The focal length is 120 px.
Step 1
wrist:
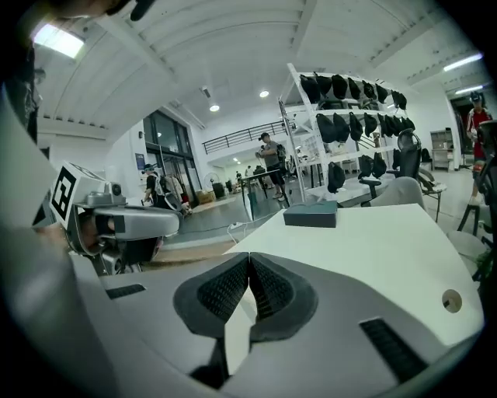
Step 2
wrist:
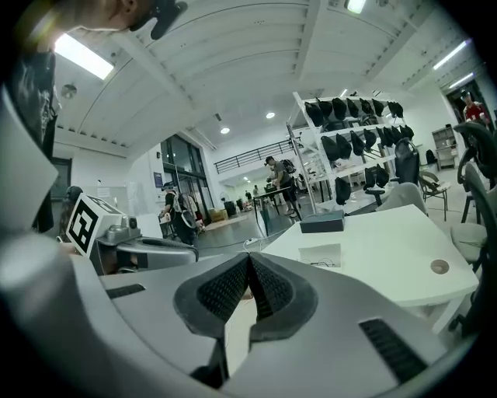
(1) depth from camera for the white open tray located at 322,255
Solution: I'd estimate 39.3cm.
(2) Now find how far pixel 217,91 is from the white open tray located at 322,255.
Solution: Roughly 237.8cm in a straight line.
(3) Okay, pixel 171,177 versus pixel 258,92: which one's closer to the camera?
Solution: Should be pixel 258,92.
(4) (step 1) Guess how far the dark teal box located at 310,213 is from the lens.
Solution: The dark teal box located at 310,213 sits about 47.7cm away.
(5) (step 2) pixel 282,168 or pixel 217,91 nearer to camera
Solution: Pixel 217,91 is nearer the lens.
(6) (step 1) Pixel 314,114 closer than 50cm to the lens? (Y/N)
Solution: N
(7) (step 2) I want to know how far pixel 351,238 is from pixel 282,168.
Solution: Around 254.1cm.
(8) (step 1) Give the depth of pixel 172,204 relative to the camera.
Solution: Close to 236.0cm.
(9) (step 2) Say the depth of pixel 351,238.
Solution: Around 40.9cm.
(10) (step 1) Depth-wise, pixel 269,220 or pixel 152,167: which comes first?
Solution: Pixel 269,220 is in front.
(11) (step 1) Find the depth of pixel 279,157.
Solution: 261.9cm from the camera.
